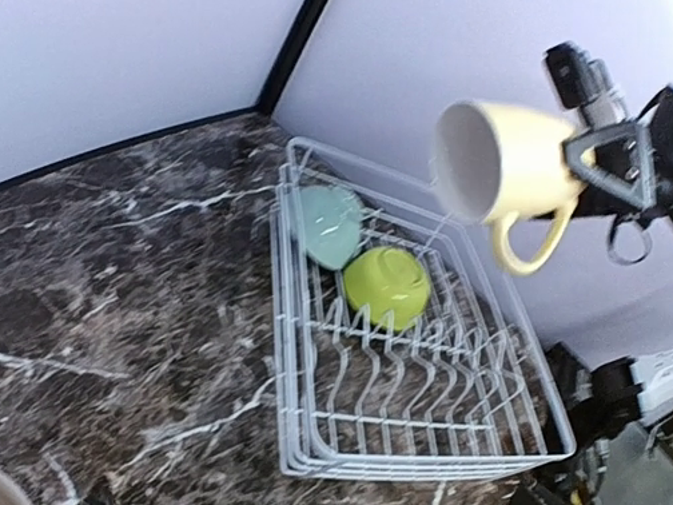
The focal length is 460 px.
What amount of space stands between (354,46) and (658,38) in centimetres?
51.1

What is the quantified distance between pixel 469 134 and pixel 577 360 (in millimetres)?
661

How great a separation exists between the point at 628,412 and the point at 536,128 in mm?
439

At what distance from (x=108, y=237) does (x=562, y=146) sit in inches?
17.62

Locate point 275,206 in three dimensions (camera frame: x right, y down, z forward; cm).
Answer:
(-8.6, -6.5, 64.3)

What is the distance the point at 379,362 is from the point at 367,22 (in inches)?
22.36

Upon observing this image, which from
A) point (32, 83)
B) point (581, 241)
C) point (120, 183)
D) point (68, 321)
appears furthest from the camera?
point (581, 241)

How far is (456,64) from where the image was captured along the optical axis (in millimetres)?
690

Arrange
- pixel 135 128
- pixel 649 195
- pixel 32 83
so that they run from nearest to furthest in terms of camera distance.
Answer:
1. pixel 649 195
2. pixel 32 83
3. pixel 135 128

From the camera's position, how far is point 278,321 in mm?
498

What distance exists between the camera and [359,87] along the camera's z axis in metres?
0.790

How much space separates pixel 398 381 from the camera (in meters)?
0.523

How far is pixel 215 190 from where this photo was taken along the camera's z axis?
0.606m

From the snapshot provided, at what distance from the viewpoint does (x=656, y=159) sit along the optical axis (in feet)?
1.087

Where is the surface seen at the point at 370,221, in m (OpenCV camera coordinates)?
(0.054, -0.050, 0.732)

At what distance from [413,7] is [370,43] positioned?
0.102m

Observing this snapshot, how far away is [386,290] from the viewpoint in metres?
0.520

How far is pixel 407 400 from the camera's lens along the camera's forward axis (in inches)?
20.06

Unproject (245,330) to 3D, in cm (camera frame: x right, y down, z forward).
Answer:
(-9.6, 8.2, 47.1)

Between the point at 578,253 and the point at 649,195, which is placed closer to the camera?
the point at 649,195

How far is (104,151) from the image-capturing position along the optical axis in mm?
554

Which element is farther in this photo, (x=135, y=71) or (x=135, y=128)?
(x=135, y=128)

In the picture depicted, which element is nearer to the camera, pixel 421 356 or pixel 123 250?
pixel 123 250
